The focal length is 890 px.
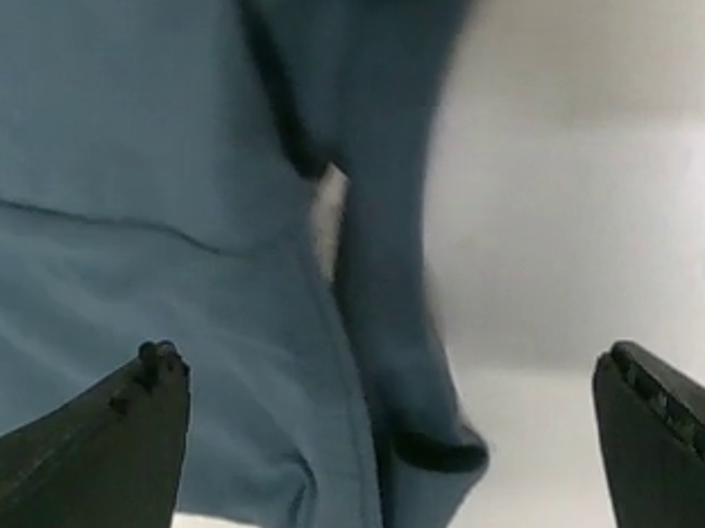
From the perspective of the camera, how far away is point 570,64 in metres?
0.177

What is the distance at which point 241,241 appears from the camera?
8.22 inches

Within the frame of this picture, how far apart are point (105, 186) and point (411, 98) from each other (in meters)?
0.082

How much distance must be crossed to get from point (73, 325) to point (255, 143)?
87mm

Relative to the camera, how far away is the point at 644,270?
0.198m

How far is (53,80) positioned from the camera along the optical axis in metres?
0.212

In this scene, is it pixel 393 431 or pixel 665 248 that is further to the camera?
pixel 393 431

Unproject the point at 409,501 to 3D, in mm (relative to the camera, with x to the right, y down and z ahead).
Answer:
(15, 61, 230)

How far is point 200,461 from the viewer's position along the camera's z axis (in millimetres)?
259

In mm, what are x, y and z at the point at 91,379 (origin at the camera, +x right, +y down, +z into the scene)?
(-73, 33, 257)

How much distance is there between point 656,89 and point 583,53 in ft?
0.054

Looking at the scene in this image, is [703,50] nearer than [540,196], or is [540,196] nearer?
[703,50]

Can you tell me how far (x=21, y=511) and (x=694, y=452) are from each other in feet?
0.229

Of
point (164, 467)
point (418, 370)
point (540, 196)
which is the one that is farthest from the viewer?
point (418, 370)

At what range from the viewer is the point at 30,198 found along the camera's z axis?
0.761 ft

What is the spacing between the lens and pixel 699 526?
9.7 cm

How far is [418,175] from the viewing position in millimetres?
201

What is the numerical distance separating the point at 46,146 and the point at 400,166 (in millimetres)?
89

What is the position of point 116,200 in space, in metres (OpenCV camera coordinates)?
(-0.058, -0.016, 0.223)

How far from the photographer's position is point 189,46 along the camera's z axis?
192mm

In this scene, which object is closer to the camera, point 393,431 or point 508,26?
point 508,26

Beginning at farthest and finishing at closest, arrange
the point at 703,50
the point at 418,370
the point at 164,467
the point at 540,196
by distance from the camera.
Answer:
the point at 418,370 > the point at 540,196 > the point at 703,50 > the point at 164,467

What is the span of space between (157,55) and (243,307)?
61 millimetres
